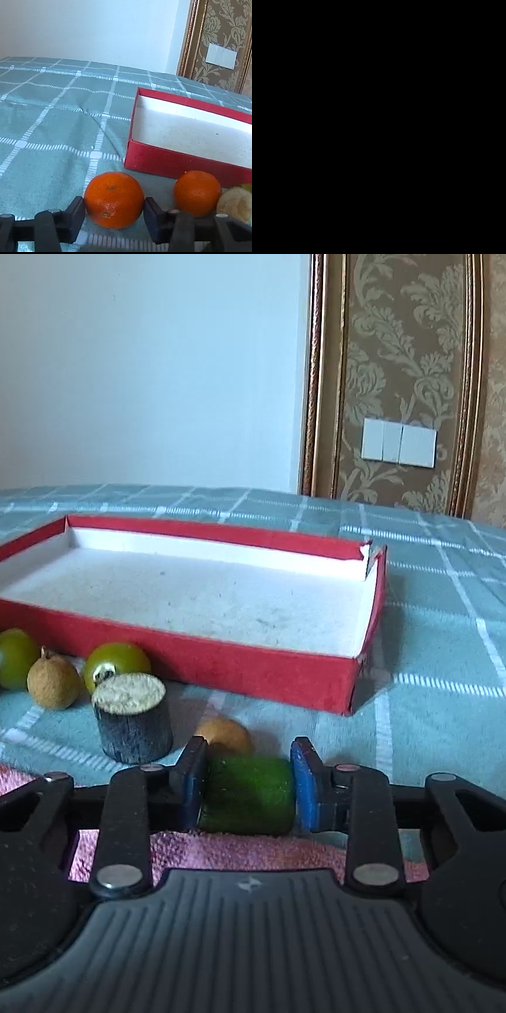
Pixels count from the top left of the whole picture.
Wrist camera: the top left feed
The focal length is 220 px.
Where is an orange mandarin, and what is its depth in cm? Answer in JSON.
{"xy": [113, 205], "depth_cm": 13.7}
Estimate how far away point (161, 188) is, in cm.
20.7
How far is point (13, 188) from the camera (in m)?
0.176
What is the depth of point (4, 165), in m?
0.199
